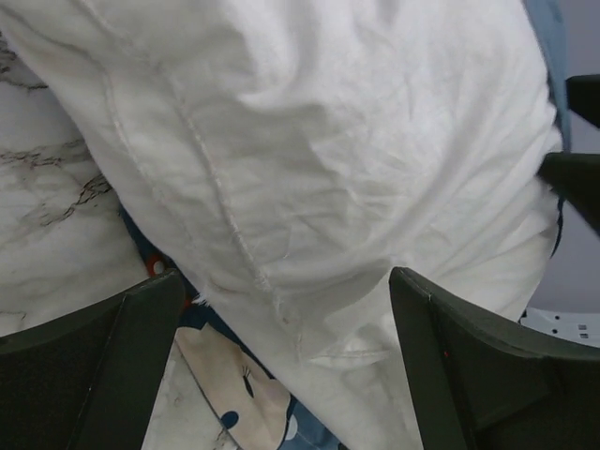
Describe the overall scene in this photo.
A large piece of white fabric with stitched seams fills most of the view, with dark gripper fingers reaching in from the edges. Beneath it is a patterned cloth in dark blue and beige, lying on a pale surface with marble-like veins.
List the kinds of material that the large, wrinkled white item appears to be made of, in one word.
Fabric
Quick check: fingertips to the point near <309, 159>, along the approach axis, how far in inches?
The point near <309, 159>: 0.6 inches.
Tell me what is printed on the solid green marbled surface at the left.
The marbled surface at the left is not green but whitish, with dark veins rather than a distinct print.
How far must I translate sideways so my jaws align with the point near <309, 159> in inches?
0.4 inches to the right, approximately.
